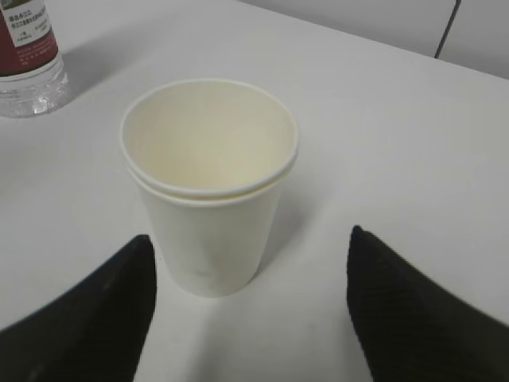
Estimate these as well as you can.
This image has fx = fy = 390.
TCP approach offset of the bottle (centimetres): 18
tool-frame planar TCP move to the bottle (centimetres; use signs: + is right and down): [-15, -2]
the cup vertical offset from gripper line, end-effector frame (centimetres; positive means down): -1
